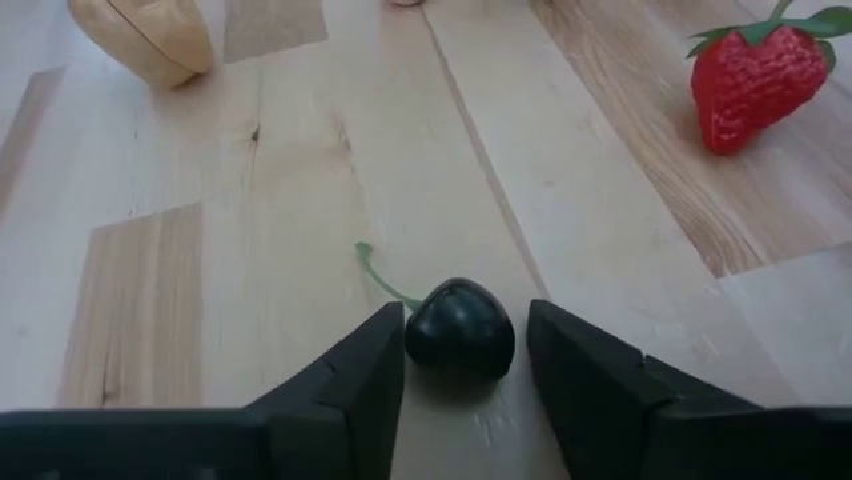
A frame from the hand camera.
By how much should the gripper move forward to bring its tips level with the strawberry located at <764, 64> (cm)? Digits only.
3.4

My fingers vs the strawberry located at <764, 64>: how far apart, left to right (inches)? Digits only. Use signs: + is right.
+3.3

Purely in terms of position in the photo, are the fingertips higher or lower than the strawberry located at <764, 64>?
lower

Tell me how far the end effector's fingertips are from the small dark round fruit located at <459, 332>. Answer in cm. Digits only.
1.7

